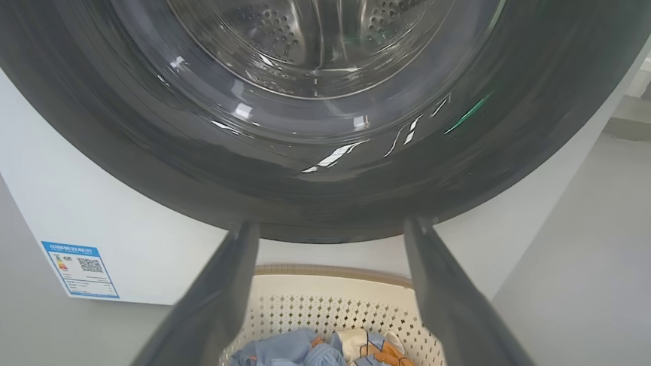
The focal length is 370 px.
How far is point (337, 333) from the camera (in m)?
0.484
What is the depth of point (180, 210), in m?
0.356
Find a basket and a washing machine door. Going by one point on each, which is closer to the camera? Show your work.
Basket: pixel (326, 298), depth ≈ 47.6 cm
Washing machine door: pixel (49, 74), depth ≈ 27.9 cm
Depths: 27.9 < 47.6
Answer: washing machine door
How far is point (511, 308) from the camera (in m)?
0.629
